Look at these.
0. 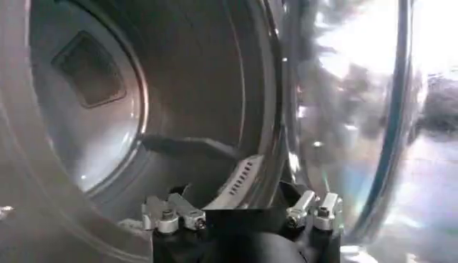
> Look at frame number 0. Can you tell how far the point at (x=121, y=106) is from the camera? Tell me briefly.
0.884 m or so.
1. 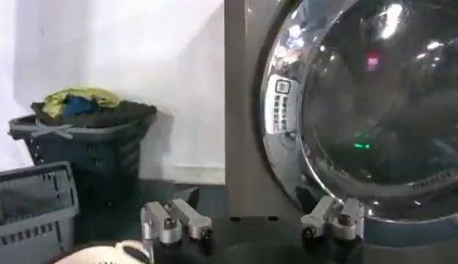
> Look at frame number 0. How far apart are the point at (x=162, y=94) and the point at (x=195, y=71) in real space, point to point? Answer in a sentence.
They're about 0.192 m apart.
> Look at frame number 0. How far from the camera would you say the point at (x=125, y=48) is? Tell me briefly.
About 0.854 m from the camera.
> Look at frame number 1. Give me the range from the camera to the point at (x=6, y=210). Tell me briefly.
Roughly 0.971 m.
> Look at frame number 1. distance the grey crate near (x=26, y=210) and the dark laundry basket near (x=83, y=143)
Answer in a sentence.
I get 0.331 m.
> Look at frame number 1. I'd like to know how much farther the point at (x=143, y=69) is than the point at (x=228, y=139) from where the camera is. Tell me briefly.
0.714 m more distance.
